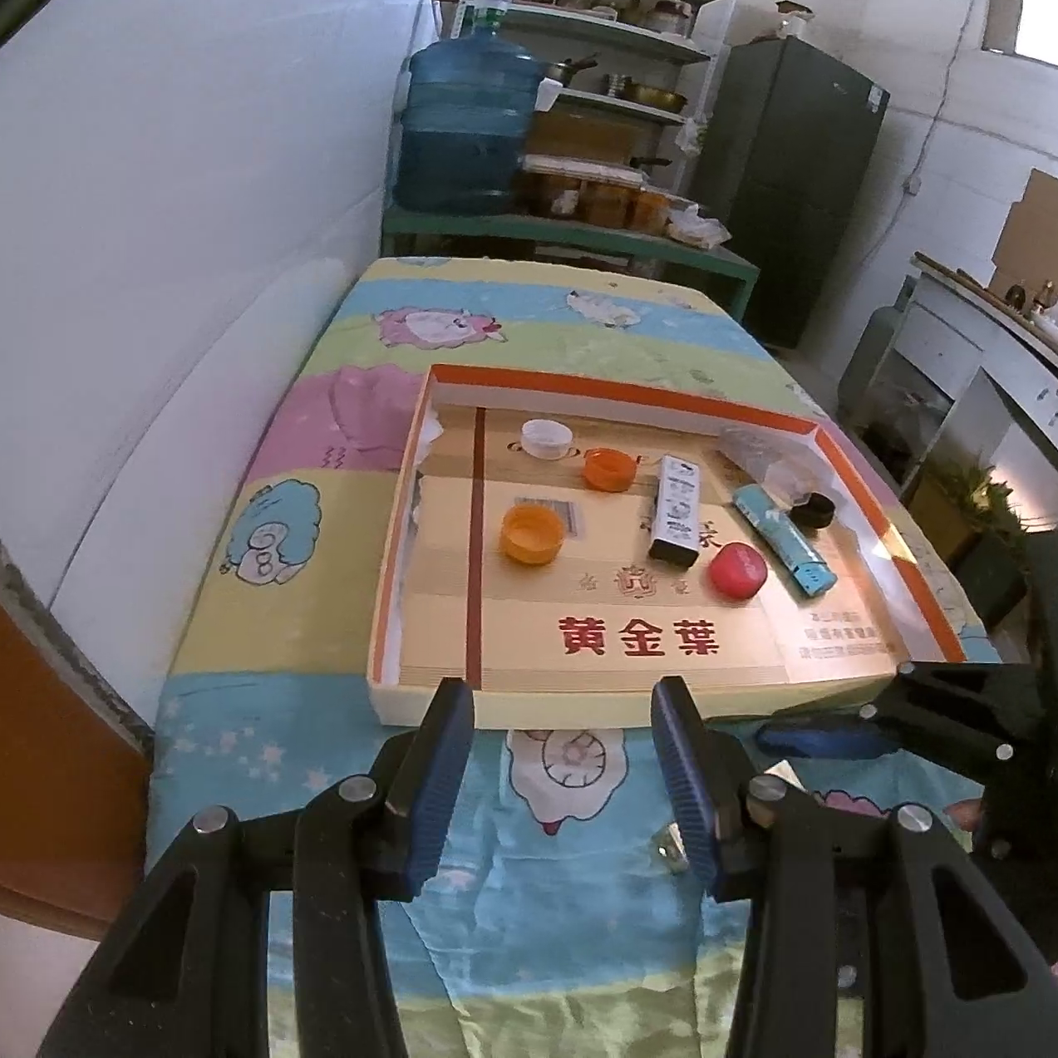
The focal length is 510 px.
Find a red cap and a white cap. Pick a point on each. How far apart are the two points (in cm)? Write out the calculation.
Red cap: pixel (735, 568), depth: about 25.4 cm
White cap: pixel (547, 437), depth: about 30.2 cm
Offset across the image: about 12.5 cm
Depth offset = 30.2 - 25.4 = 4.8 cm
Distance = sqrt(offset across the image^2 + depth offset^2) = sqrt(12.5^2 + 4.8^2) = 13.4 cm
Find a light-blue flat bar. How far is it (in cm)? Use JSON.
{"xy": [783, 538], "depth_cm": 28.1}
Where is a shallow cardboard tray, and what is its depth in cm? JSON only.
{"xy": [517, 642], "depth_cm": 21.4}
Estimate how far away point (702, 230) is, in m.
0.915
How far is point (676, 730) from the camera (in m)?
0.098
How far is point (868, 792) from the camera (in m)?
0.190
